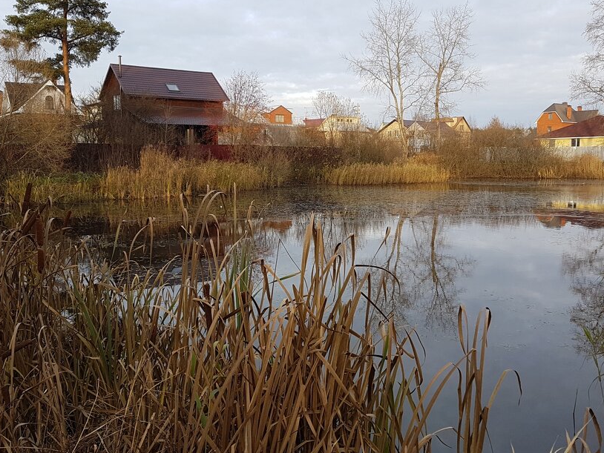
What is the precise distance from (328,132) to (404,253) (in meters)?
15.4

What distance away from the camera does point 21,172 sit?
11545 mm

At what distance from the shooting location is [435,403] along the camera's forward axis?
2.82 meters

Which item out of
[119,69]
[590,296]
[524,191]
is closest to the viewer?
[590,296]

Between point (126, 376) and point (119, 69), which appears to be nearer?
point (126, 376)

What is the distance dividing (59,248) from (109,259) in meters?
2.63

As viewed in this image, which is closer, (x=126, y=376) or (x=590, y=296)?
(x=126, y=376)

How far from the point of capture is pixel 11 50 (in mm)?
12784

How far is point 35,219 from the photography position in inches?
81.0

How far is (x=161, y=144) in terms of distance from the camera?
600 inches

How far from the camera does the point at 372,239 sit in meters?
7.40

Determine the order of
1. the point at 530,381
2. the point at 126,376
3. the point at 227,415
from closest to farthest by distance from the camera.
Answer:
the point at 227,415
the point at 126,376
the point at 530,381

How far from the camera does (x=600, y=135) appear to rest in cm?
3731

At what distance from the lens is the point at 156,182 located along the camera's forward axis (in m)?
12.6

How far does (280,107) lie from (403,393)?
65.9 m

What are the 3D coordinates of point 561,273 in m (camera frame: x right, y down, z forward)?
(2.72, 0.50, 5.65)

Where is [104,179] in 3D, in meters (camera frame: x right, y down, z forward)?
(-4.86, -1.17, 12.77)

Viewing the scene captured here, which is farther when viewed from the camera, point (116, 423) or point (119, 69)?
point (119, 69)

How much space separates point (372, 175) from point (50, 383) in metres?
17.4

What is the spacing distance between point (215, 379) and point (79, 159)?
1561 cm

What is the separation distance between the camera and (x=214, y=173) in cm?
1360

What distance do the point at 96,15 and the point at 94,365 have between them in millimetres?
27155

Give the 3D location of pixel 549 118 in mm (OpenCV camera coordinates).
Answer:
(26630, -11692, 57717)
